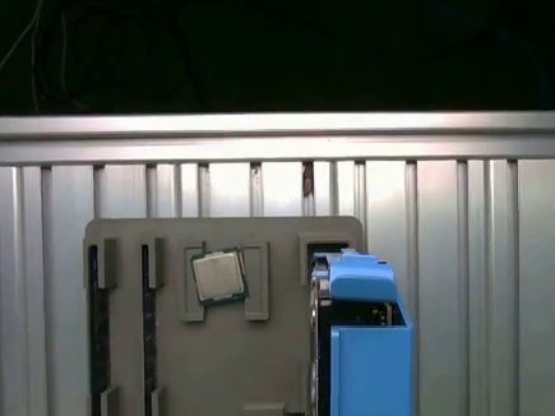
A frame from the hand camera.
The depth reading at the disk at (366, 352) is 11.2 cm.
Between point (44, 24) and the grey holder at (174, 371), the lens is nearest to the grey holder at (174, 371).
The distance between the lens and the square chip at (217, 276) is 36.6 cm.
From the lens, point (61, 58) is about 121.7 cm away.
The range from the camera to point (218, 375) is 37.4 cm.
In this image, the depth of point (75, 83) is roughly 120.8 cm.
